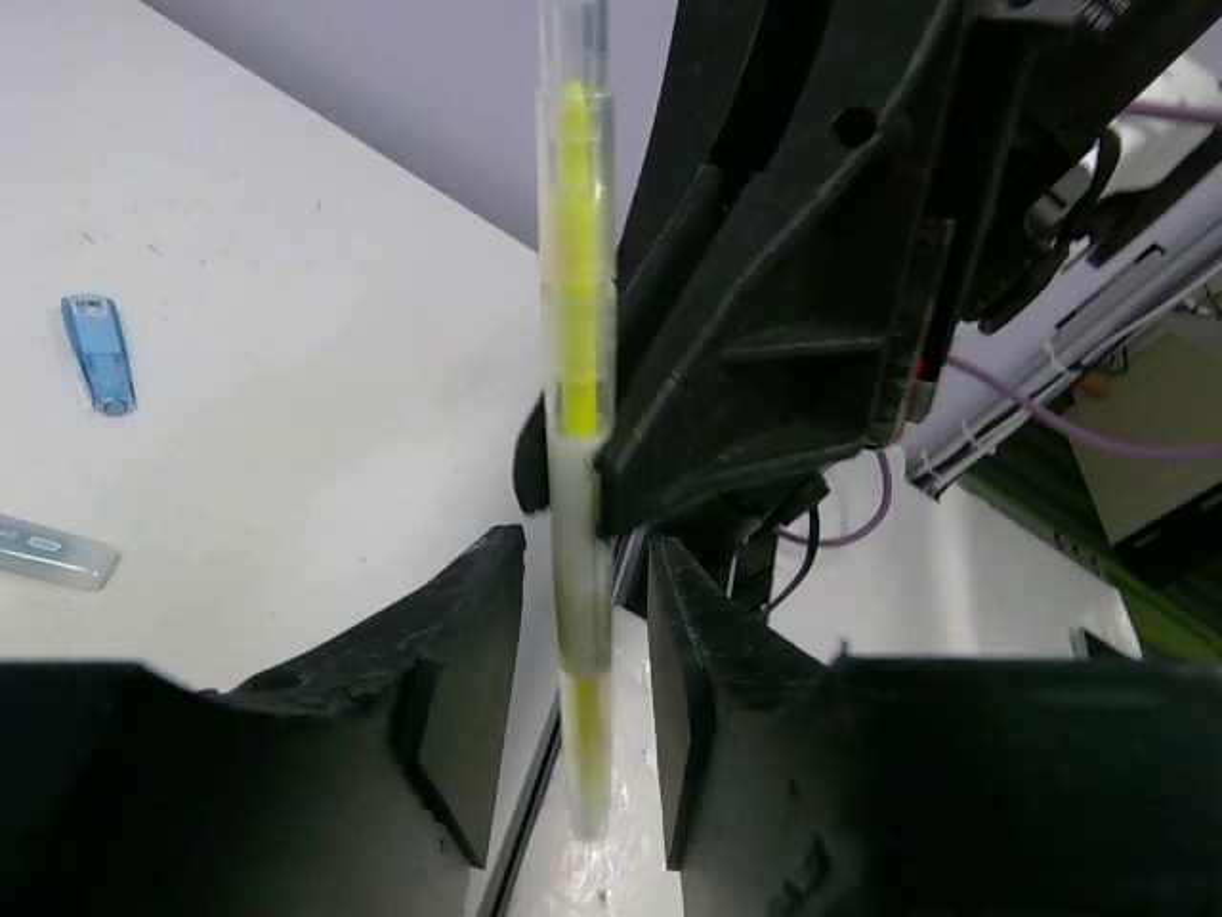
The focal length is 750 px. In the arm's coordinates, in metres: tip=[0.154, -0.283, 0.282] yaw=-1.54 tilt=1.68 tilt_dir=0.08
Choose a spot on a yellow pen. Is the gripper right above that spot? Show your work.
Yellow pen: at (583, 268)
Spot straight below the gripper: (580, 549)
Error right in the image ≈ -0.025 m
Error up in the image ≈ 0.011 m
Image right, in the arm's axes = (cos(yaw), sin(yaw)) = (cos(-1.54), sin(-1.54)) = (0.031, -1.000)
Image up, in the arm's axes = (-sin(yaw), cos(yaw)) = (1.000, 0.031)
Move = error right × image right + error up × image up = -0.025 × (0.031, -1.000) + 0.011 × (1.000, 0.031) = (0.010, 0.025) m
Target = tip + move = (0.154, -0.283) + (0.010, 0.025) = (0.164, -0.258) m
Distance to move = √(0.010² + 0.025²) = 0.027 m
Lined up (within 0.02 m)? 0.027 ≥ 0.02, so no
